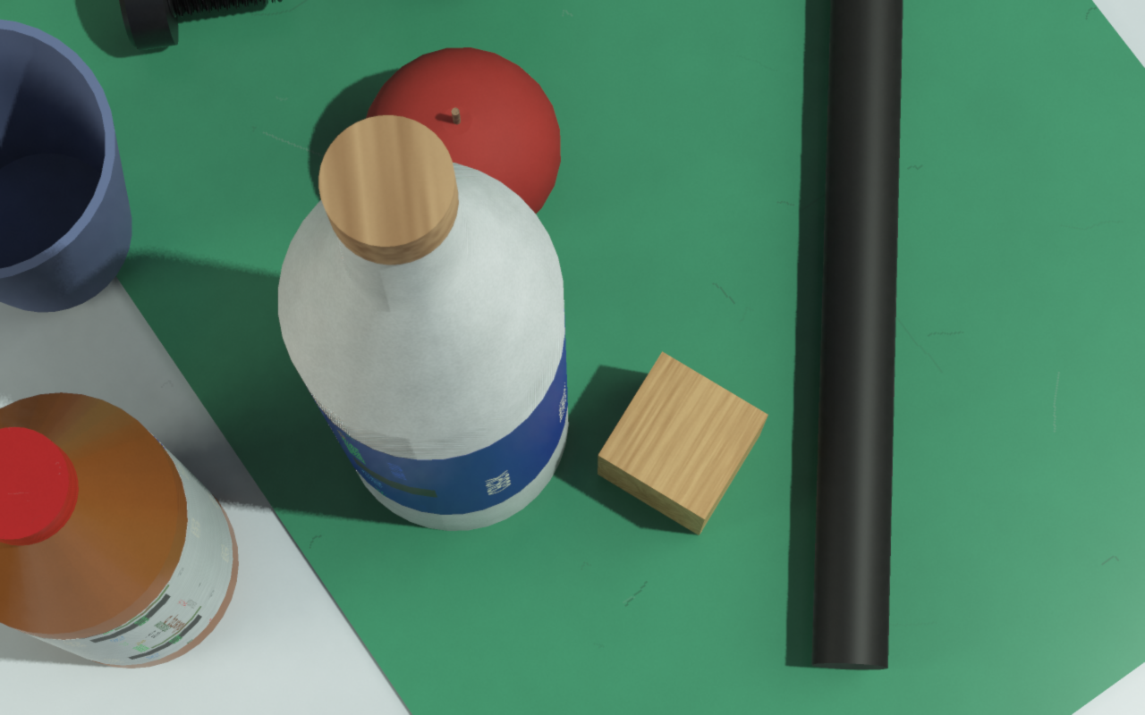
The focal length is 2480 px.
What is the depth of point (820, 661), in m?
0.804
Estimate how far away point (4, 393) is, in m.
0.846
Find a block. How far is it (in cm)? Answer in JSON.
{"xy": [680, 443], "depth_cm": 79.8}
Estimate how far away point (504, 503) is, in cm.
80.0
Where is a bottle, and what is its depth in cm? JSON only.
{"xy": [428, 327], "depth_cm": 61.1}
